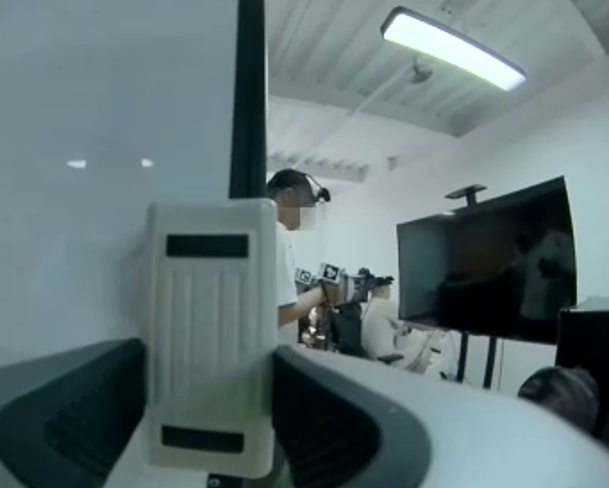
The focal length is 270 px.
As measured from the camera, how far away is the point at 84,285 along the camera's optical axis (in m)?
0.120

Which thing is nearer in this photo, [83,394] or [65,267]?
[83,394]

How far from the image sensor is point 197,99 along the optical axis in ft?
0.477

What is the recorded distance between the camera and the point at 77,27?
0.120m

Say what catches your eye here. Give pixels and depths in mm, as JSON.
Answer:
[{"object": "large pale-grey whiteboard", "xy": [34, 163], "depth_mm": 109}, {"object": "white ribbed rectangular plastic eraser", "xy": [209, 324], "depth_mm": 97}]

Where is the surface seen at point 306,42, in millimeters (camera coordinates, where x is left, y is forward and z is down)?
(-112, 1737, -1482)

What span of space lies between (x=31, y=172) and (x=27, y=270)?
0.217 feet

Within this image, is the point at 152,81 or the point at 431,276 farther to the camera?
the point at 431,276

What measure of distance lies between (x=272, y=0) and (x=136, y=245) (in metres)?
1.936

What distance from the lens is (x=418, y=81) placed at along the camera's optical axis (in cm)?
174.2

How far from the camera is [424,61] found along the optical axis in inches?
66.86

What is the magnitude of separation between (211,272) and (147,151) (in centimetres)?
9.5

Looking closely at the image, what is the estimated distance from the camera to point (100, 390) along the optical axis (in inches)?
2.42

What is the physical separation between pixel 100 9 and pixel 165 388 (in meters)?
0.278

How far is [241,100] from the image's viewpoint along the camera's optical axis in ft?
0.502

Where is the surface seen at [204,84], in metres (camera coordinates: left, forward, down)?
(0.060, 0.148, -0.104)

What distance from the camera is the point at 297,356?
0.101m

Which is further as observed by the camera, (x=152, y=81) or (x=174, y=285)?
(x=152, y=81)
